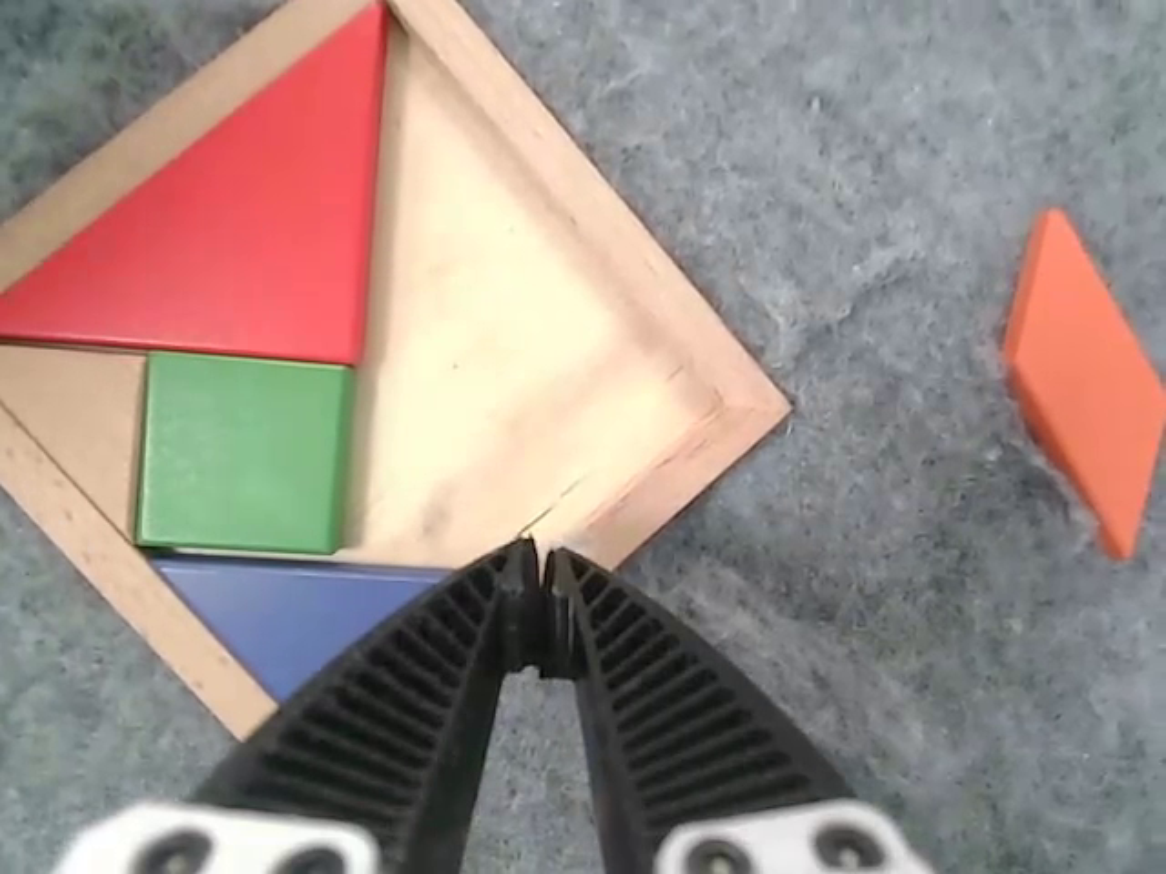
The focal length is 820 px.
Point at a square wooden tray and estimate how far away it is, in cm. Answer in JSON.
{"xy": [587, 192], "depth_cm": 16.9}
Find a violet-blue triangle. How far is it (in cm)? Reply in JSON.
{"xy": [299, 609], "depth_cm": 15.9}
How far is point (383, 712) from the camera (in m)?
0.093
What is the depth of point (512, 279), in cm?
16.9
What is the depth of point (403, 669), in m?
0.101
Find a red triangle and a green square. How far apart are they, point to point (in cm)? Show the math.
Red triangle: at (239, 237), depth ≈ 15.7 cm
Green square: at (246, 450), depth ≈ 15.6 cm
Offset in the image plane ≈ 4.0 cm
Depth offset = 15.7 - 15.6 = 0.1 cm
Distance = √(offset in the image plane² + depth offset²) = √(4.0² + 0.1²) = 4.0 cm
